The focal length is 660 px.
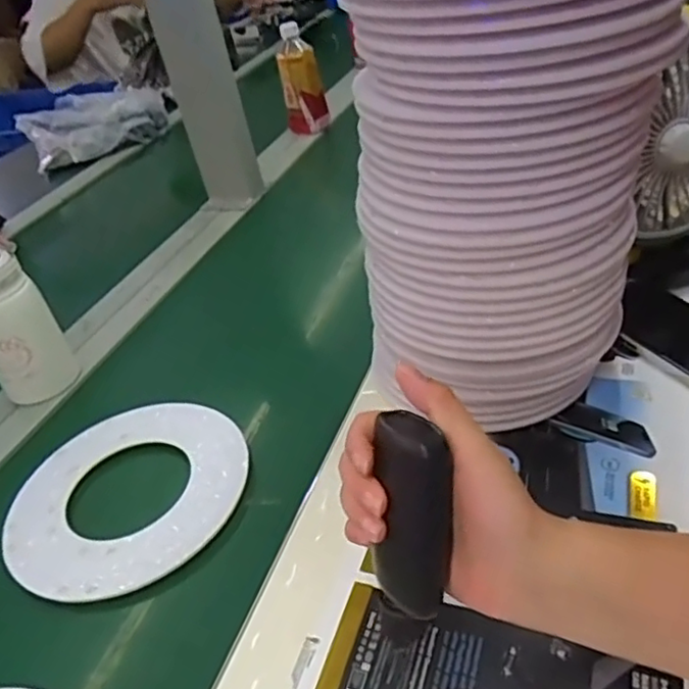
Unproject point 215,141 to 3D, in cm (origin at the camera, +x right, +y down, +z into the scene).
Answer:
(-19.3, -30.5, 98.1)

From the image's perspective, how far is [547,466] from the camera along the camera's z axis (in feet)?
1.611

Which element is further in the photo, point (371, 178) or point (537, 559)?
point (371, 178)

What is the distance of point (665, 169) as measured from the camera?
60.0cm

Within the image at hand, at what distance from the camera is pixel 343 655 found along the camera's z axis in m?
0.404

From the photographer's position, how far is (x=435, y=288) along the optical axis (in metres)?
0.511

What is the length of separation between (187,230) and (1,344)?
35.1 cm

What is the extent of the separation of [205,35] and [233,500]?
68.2cm

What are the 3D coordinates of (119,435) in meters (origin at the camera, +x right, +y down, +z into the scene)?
(-0.201, 0.081, 0.600)

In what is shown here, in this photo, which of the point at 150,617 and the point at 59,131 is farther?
the point at 59,131

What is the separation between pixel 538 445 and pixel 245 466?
23.5 cm

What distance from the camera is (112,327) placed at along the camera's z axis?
762mm

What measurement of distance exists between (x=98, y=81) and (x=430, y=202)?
181.3cm

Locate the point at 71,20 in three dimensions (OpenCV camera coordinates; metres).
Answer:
(-0.722, -0.860, 1.739)

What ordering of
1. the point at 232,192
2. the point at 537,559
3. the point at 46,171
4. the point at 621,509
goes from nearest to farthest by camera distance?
the point at 537,559, the point at 621,509, the point at 232,192, the point at 46,171

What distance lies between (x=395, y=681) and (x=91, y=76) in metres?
2.005

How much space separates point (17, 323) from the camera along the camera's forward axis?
2.066ft

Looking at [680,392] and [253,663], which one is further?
[680,392]

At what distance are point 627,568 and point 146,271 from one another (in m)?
0.687

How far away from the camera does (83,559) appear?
49.6cm

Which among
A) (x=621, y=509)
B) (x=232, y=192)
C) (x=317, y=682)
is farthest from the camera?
(x=232, y=192)

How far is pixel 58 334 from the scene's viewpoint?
0.682 m

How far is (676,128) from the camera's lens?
57.3 centimetres
